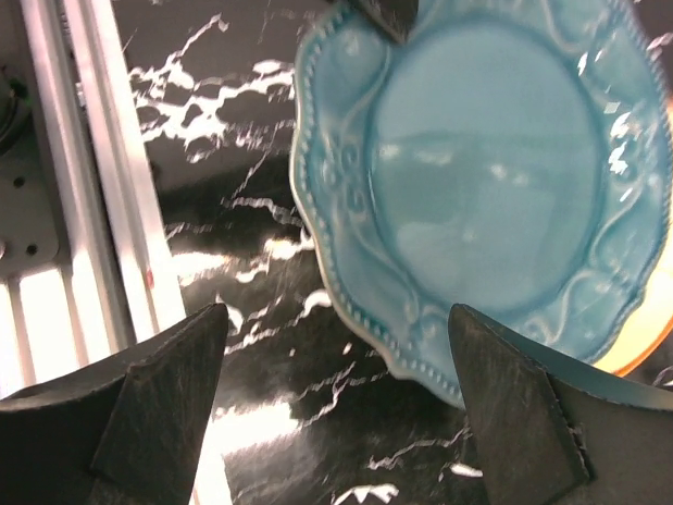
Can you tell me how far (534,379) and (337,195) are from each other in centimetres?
9.6

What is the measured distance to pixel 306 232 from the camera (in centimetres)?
24.7

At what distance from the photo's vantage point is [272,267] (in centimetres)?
24.2

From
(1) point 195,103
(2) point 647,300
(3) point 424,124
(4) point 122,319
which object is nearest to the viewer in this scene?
(3) point 424,124

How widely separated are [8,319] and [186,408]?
188 millimetres

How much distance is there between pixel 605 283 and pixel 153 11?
0.305 meters

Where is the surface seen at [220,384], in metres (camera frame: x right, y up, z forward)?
(-0.063, -0.072, 0.230)

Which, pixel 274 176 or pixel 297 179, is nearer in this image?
pixel 297 179

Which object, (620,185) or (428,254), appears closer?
(428,254)

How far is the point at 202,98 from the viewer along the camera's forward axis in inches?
10.24

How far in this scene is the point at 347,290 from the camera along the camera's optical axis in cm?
15.6

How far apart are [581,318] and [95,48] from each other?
317mm

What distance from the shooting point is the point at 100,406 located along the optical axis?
0.072 metres

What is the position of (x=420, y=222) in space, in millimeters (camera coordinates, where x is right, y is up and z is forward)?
(36, 13, 185)

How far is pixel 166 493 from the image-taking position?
9.8cm

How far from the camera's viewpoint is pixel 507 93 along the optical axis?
195 millimetres

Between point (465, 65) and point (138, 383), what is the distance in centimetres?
17.7

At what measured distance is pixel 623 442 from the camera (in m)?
0.057

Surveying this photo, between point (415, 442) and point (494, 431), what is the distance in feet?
0.440

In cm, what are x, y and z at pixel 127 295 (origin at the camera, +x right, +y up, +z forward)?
(-11.9, -2.4, 24.2)

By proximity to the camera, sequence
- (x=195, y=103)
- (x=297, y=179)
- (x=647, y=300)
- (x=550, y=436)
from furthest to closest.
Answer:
(x=195, y=103), (x=647, y=300), (x=297, y=179), (x=550, y=436)

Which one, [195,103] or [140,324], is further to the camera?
[195,103]

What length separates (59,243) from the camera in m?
0.236
